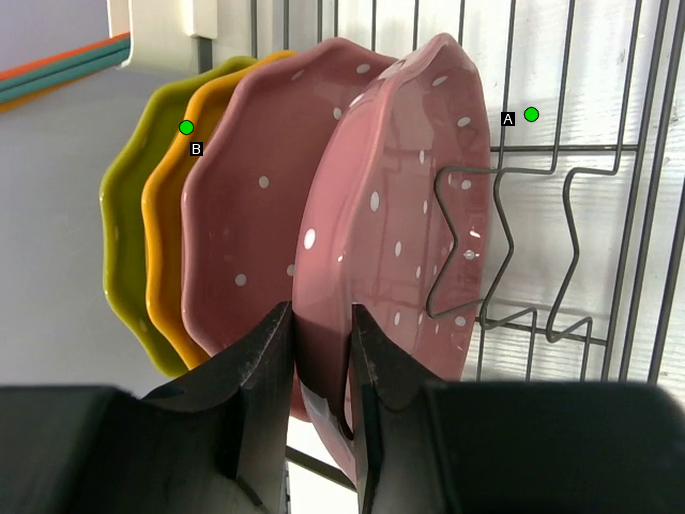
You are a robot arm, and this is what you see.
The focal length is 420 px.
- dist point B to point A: 20.4 cm.
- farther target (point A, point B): Point A.
